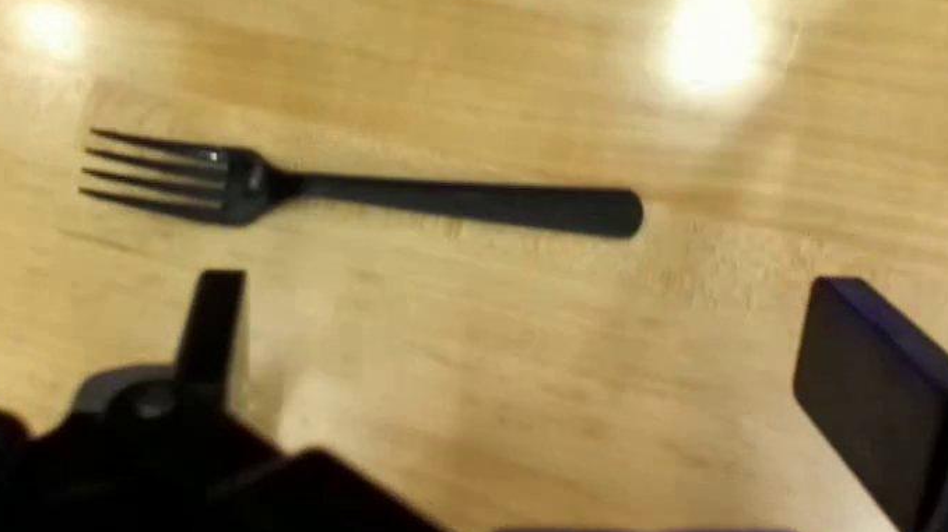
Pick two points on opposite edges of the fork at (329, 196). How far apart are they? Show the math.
True span ≈ 16.7 cm
Edge pixels: (84, 168), (636, 231)
Span in pixels = √((636 − 84)² + (231 − 168)²) = 556 px
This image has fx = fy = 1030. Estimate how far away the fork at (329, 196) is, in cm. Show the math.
Distance = focal length × true span / span in pixels = 1030 × 16.7 / 556 = 30.9 cm
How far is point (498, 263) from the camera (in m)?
0.291
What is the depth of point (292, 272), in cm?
30.1
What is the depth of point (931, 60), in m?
0.285
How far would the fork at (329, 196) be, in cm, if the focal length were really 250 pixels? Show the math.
Distance = focal length × true span / span in pixels = 250 × 16.7 / 556 = 7.5 cm
